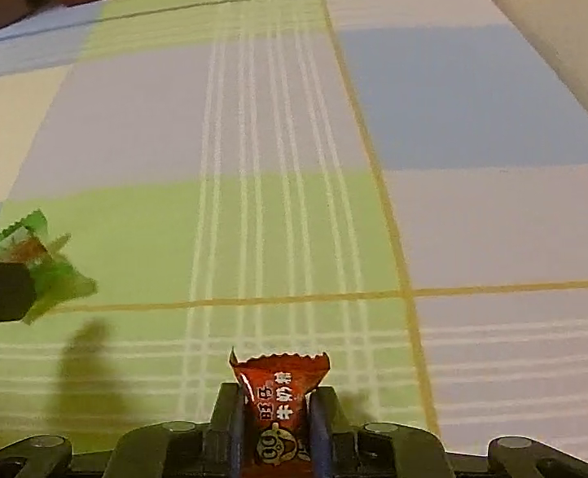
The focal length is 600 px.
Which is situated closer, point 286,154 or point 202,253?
point 202,253

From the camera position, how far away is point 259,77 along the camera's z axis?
1.080 feet

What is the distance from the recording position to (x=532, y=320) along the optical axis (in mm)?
192

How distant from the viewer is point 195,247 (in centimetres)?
23.4

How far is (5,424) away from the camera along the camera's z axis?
0.586 feet

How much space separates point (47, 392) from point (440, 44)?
285 millimetres

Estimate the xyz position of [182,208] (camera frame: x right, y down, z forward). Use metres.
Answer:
(-0.047, -0.013, 0.252)

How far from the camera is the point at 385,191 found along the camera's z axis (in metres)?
0.248

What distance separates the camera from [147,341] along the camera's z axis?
7.93 inches

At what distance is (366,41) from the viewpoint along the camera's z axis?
35.4 centimetres

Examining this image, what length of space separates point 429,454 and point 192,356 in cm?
12.2

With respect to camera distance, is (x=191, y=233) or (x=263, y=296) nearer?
(x=263, y=296)

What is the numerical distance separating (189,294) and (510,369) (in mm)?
114

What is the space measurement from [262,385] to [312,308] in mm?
68

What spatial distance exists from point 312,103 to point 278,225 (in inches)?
3.67

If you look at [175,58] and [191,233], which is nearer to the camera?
[191,233]

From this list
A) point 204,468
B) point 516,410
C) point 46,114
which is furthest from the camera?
point 46,114

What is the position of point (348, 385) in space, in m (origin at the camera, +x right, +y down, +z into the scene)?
(0.017, 0.045, 0.181)

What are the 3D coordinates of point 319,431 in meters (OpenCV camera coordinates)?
(0.005, 0.036, 0.110)

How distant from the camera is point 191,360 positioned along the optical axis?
0.635ft

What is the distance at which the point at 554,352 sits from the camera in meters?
0.182

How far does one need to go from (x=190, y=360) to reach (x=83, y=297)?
0.181 feet

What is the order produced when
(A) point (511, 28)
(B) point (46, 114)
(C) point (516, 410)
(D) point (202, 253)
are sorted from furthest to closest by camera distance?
(A) point (511, 28)
(B) point (46, 114)
(D) point (202, 253)
(C) point (516, 410)
